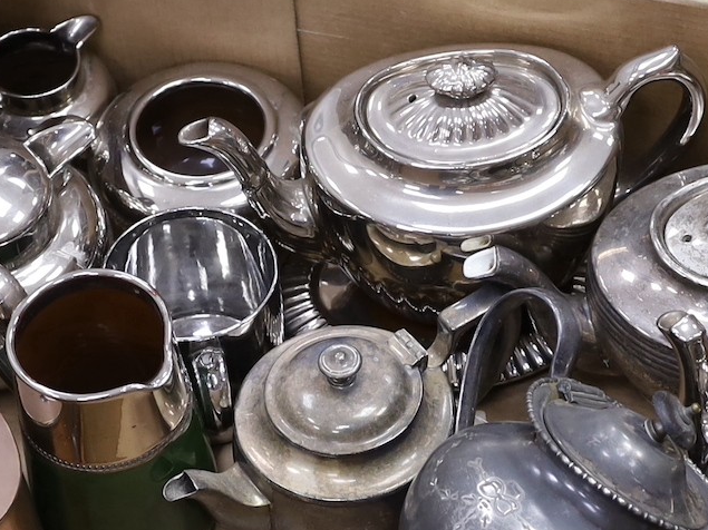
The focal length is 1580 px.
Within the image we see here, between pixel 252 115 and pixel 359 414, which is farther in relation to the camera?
pixel 252 115

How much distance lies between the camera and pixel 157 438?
2.48ft

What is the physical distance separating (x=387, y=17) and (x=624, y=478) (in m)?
0.38

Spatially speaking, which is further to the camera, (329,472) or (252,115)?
(252,115)

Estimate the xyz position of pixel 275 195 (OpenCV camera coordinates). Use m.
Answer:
(-0.04, -0.04, 0.86)

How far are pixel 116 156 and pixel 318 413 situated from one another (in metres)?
0.24

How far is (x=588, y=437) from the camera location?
0.68 meters

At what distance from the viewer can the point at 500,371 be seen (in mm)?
856

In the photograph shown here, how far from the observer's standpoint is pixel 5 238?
2.73 feet

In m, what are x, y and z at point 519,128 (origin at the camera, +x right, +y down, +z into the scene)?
(0.09, -0.07, 0.82)

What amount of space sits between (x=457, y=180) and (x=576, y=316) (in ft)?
0.31

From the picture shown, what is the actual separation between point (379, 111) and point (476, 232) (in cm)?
9

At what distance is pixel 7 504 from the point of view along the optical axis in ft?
2.49

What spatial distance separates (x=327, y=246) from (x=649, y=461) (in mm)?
268

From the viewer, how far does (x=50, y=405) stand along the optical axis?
28.6 inches

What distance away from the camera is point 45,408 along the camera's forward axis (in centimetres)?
73

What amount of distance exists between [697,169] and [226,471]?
0.30 metres

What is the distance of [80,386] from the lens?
2.60ft

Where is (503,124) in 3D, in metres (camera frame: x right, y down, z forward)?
(0.08, -0.07, 0.83)

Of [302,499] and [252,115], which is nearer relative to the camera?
[302,499]

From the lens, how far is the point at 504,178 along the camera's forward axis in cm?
82
